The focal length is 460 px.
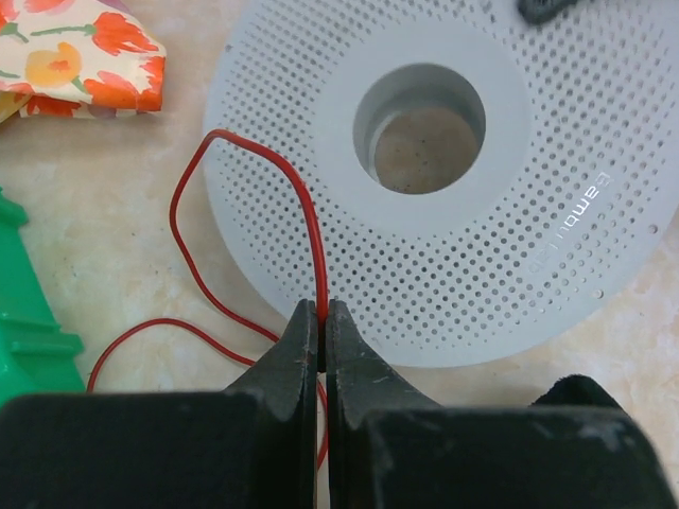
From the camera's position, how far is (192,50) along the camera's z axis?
306mm

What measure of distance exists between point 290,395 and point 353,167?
13.8 centimetres

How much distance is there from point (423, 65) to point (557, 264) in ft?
0.33

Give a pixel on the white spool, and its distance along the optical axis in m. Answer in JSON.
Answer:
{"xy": [546, 159], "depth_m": 0.191}

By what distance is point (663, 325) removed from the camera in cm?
27.0

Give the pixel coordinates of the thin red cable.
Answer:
(232, 137)

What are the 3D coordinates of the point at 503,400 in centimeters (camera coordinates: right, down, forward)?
(9.1, 8.2, 25.8)

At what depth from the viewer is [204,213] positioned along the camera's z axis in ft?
0.92

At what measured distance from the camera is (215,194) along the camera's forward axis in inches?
8.43

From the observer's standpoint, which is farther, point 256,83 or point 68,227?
point 68,227

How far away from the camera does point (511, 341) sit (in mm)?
188

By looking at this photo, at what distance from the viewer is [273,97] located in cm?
20.9

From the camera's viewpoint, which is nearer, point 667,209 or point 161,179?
point 667,209

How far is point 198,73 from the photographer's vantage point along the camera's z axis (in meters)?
0.30

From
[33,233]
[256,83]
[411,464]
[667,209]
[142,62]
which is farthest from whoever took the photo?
[33,233]

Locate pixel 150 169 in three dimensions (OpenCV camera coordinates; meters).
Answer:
(-0.120, -0.054, 0.286)

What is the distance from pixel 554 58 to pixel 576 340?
158 mm

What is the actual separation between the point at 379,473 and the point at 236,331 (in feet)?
0.80

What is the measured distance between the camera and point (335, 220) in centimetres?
19.9
